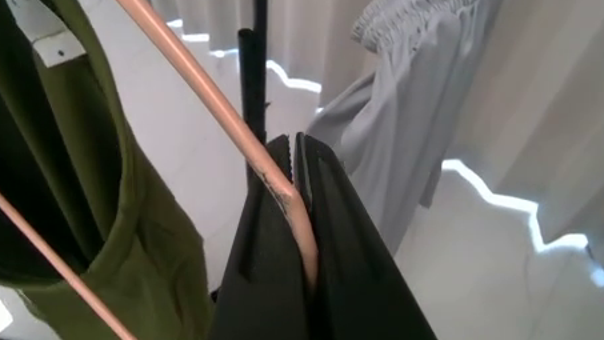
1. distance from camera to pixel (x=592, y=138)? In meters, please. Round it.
It's 1.07 m away.
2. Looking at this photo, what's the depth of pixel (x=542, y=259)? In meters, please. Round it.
It's roughly 1.29 m from the lens.
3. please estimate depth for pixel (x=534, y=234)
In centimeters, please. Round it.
Looks like 134 cm.
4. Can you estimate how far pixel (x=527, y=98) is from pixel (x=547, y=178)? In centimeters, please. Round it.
Looks like 25 cm.
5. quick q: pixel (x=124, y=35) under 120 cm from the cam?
No.
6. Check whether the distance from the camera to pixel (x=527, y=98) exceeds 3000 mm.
No.
